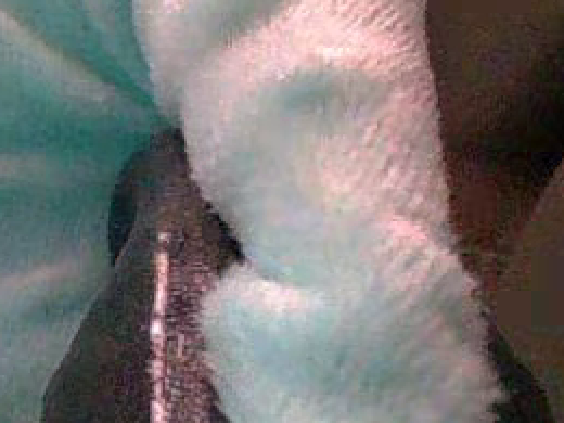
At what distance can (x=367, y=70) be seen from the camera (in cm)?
6.6

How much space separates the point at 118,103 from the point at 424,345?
0.06 metres

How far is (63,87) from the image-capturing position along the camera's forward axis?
0.10 m

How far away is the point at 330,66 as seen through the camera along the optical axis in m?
0.07

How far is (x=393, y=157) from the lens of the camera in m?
0.06

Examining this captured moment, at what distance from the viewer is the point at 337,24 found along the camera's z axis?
2.68 inches

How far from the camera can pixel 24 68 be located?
0.10m

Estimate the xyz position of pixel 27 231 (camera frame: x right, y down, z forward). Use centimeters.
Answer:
(-3.1, 0.2, 10.5)

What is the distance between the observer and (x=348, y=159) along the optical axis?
63 mm

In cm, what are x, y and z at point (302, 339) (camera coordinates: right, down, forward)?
(0.1, 0.8, 6.0)

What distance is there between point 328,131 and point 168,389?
2.1cm

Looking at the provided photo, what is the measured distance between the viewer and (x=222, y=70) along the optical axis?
0.231ft

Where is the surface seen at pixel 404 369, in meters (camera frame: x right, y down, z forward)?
(0.008, 0.010, 0.060)

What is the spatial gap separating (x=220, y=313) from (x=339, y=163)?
14 mm

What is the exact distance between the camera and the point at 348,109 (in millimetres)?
64
